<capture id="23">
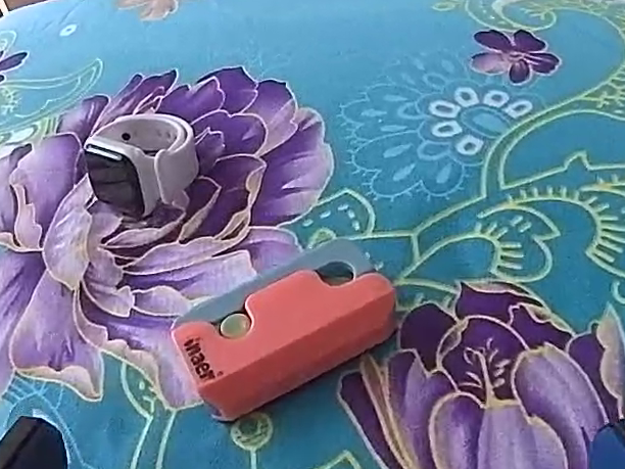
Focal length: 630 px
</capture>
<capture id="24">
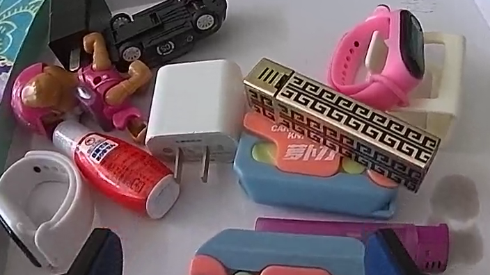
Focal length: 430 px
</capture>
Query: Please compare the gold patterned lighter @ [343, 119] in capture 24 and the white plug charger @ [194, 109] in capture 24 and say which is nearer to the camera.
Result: the gold patterned lighter
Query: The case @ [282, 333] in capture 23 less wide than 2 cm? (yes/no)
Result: no
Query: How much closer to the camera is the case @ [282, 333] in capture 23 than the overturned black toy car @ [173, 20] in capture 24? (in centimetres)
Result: 4.1 cm
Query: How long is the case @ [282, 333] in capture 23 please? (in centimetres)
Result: about 6.8 cm
